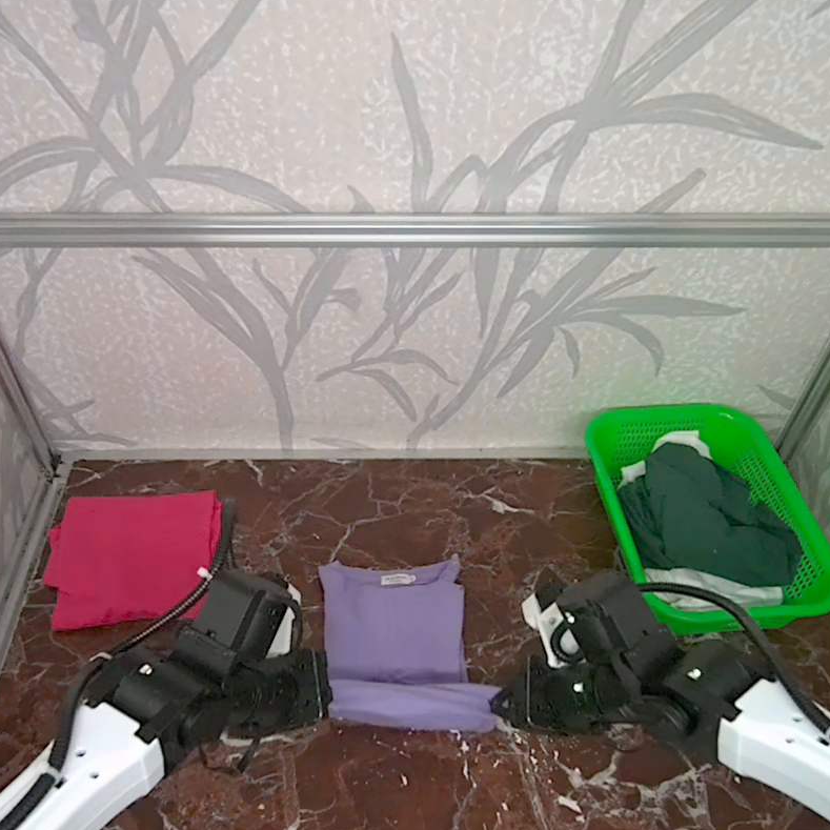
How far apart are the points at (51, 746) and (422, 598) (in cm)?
62.2
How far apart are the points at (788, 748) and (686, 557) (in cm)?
54.0
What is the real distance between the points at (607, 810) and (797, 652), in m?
0.354
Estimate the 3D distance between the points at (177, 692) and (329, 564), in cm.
57.2
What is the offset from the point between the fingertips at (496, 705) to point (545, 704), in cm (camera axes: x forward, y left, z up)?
-9.6, -3.2, 2.3
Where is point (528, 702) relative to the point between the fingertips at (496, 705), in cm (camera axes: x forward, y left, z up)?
-10.5, -1.4, 2.7
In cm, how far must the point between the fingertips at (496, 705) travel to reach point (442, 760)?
15.1
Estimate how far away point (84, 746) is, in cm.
50.0
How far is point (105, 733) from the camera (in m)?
0.509
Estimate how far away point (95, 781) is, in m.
0.488
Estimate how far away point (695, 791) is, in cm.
89.6
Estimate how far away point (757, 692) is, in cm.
55.5
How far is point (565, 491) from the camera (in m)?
1.203
